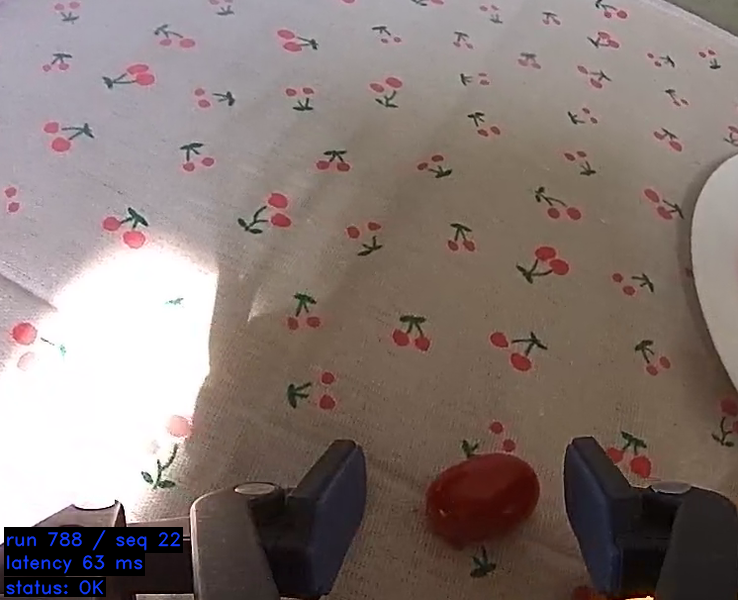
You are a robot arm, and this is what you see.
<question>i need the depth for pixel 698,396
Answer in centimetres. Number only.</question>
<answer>20.7</answer>
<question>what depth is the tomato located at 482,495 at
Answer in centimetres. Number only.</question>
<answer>16.1</answer>
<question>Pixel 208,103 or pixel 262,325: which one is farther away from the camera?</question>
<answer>pixel 208,103</answer>
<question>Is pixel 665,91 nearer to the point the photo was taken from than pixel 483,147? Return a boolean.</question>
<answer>false</answer>
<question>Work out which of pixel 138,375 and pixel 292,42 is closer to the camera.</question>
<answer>pixel 138,375</answer>
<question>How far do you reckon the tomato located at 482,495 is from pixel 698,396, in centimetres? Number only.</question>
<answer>8.9</answer>
